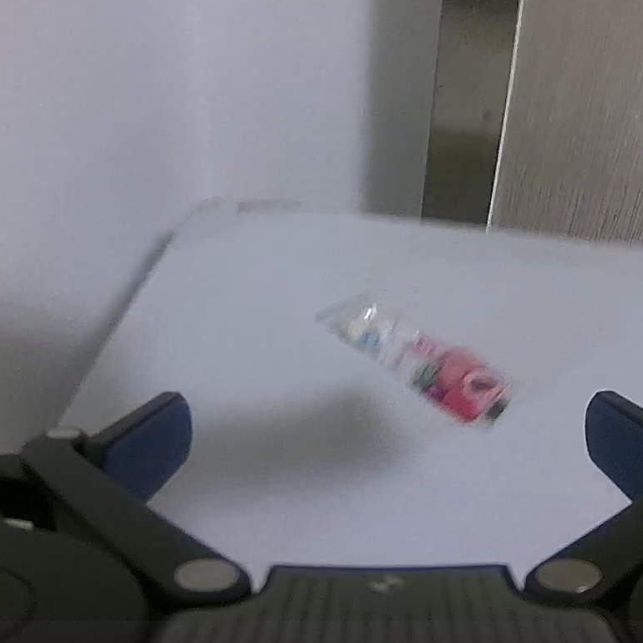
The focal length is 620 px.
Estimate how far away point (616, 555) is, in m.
0.06
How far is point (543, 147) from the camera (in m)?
0.45
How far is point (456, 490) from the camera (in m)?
0.24
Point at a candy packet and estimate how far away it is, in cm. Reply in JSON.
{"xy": [422, 373], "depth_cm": 28.7}
